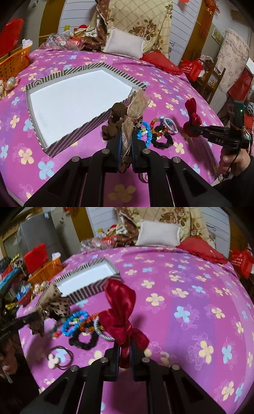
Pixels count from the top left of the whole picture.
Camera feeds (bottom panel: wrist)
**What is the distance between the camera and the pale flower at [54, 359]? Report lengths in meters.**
The z-distance from the camera to the pale flower at [54, 359] is 0.151 m.

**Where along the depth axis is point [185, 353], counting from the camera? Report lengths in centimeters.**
Point [185, 353] sits 12.4 cm from the camera.

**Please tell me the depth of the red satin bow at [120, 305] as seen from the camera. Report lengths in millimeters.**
From the viewpoint of this photo, the red satin bow at [120, 305] is 111 mm away.

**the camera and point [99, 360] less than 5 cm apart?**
No.

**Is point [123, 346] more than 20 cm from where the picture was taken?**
No.

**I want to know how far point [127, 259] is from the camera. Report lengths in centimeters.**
In camera coordinates, point [127, 259] has a depth of 41.4 cm.

